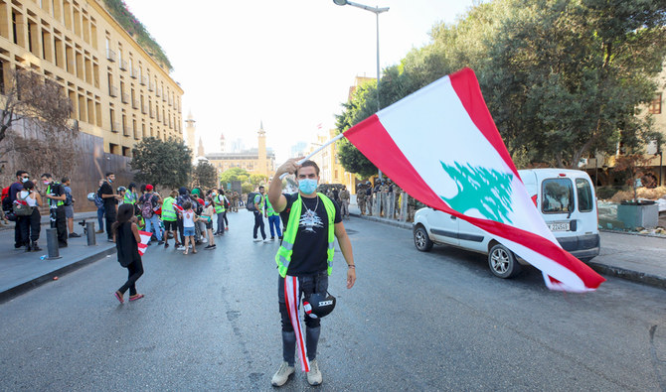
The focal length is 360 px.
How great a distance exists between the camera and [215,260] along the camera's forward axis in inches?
324

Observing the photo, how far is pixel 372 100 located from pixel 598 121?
37.7ft

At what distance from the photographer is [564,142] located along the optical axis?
13.4 metres

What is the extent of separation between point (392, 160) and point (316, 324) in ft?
5.03

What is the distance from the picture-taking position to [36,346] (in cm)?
377

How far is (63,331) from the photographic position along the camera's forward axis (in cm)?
414

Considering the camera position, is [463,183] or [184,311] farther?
[184,311]

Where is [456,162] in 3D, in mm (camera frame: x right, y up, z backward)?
(1050, 287, -3049)

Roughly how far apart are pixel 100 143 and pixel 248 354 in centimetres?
3213

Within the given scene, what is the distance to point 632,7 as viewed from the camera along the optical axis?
34.5 feet

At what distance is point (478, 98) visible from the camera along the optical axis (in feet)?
9.84

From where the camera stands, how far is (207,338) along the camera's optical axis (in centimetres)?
384

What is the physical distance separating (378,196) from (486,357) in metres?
14.9

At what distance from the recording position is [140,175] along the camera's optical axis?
32.6 meters

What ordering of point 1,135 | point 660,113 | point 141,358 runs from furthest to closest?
point 660,113
point 1,135
point 141,358

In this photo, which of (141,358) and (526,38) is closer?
(141,358)

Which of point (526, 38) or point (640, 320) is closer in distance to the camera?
point (640, 320)

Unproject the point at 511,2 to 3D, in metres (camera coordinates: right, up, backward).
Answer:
(6.71, 7.29, -13.52)

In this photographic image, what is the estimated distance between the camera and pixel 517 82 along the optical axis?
45.2ft

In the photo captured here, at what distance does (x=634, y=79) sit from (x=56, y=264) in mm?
18247

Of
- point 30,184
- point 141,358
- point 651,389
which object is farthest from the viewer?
point 30,184

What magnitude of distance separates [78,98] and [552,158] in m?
31.6

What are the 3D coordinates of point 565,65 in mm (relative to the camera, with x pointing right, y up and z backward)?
(8304, 4694, -12852)
